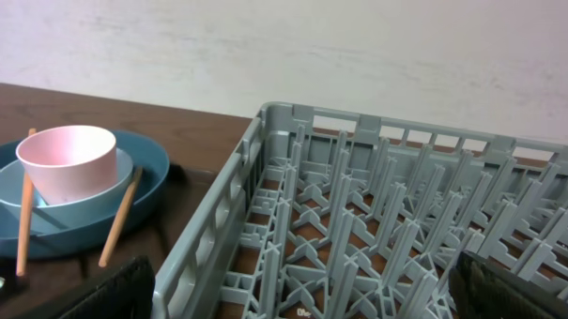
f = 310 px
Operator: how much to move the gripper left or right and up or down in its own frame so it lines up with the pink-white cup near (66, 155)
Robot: Left by 23.0 cm and down by 4.2 cm.
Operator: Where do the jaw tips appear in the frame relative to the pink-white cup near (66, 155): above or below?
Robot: Below.
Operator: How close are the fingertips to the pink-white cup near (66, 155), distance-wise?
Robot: About 30.9 cm.
